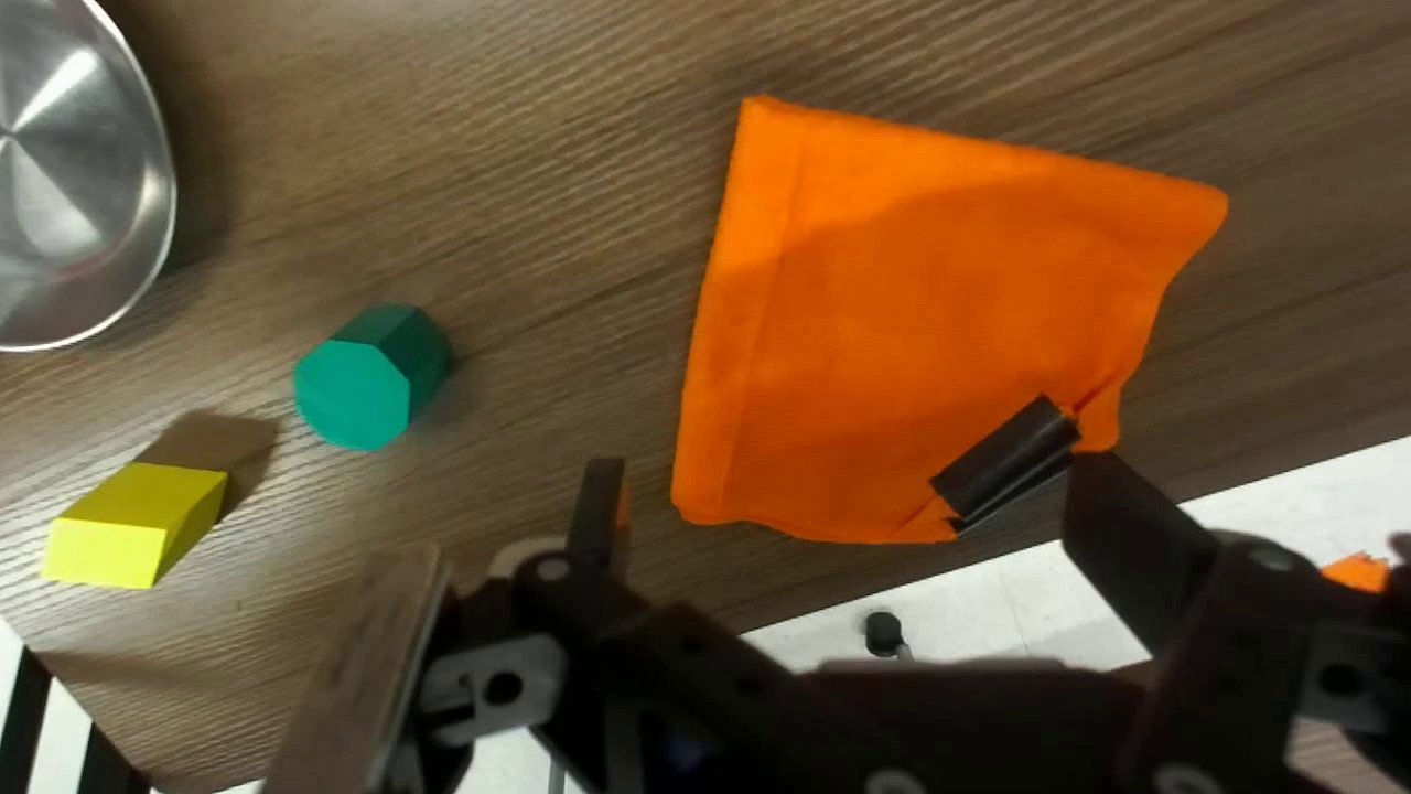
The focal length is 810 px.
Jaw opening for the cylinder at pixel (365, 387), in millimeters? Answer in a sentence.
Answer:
The real-world width of the cylinder at pixel (365, 387) is close to 36 mm.
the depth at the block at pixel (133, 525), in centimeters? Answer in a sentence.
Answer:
The block at pixel (133, 525) appears at a camera distance of 28.2 cm.
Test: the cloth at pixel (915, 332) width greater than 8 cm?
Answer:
Yes.
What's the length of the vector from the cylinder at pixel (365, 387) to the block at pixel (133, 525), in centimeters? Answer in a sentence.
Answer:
distance from the cylinder at pixel (365, 387) to the block at pixel (133, 525) is roughly 10.3 cm
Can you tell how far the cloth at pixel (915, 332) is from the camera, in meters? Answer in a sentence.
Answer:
The distance from the camera to the cloth at pixel (915, 332) is 0.295 m.
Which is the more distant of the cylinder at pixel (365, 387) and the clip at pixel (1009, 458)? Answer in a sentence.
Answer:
Of the cylinder at pixel (365, 387) and the clip at pixel (1009, 458), the one sitting further away is the clip.
